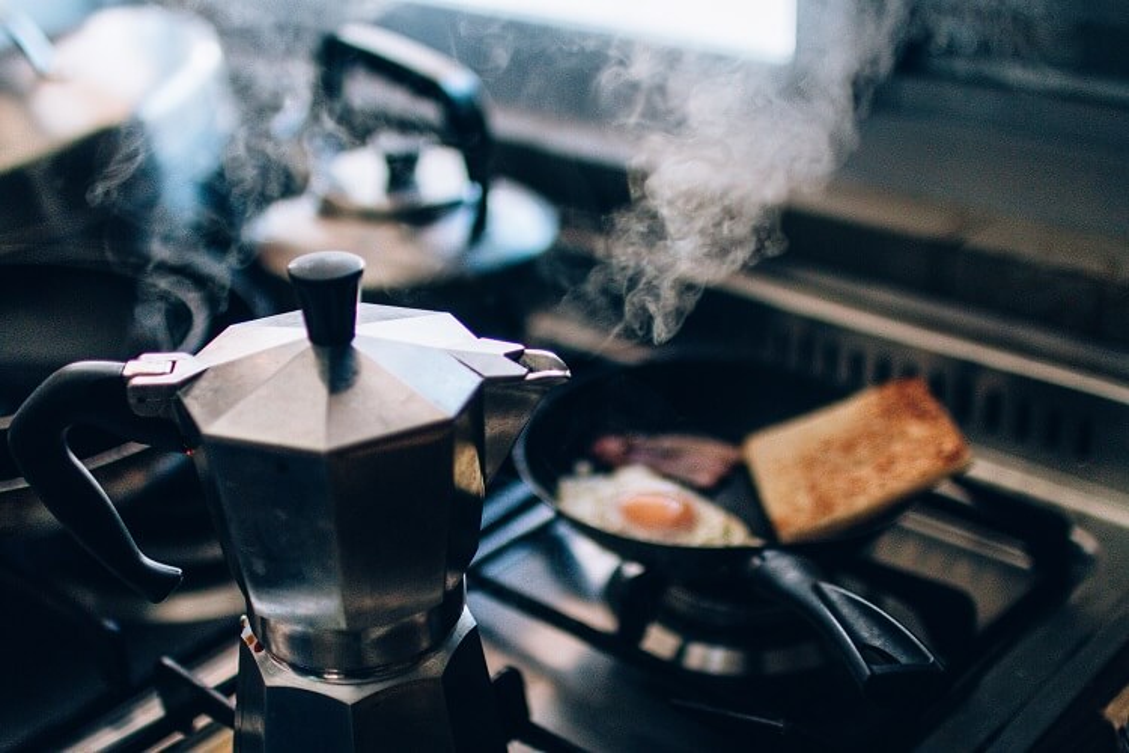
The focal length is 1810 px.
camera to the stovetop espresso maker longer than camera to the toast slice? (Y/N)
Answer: N
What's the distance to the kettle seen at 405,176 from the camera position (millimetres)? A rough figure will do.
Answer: 968
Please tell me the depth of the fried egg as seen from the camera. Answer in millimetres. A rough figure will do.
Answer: 900
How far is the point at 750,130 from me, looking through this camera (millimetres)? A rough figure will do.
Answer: 1085
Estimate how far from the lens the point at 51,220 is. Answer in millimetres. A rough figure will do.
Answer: 919
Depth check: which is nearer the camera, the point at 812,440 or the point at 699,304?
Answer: point at 812,440
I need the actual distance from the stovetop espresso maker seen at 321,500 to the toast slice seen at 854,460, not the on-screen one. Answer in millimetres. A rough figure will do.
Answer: 337
